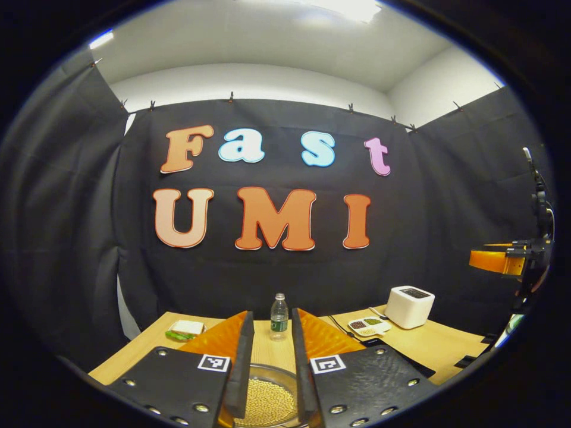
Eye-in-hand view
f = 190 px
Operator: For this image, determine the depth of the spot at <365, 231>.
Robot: 92.0 centimeters
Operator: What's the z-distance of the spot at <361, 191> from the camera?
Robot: 92.8 centimeters
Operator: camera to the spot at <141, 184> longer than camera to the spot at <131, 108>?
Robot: no
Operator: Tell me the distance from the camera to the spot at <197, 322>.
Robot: 56.3 centimeters
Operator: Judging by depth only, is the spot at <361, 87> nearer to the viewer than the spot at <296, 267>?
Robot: no
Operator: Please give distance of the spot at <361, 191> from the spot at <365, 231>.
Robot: 23.3 centimeters
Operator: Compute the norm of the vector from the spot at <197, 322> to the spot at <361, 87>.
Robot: 222.2 centimeters
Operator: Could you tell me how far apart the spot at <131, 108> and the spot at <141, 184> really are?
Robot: 100.2 centimeters
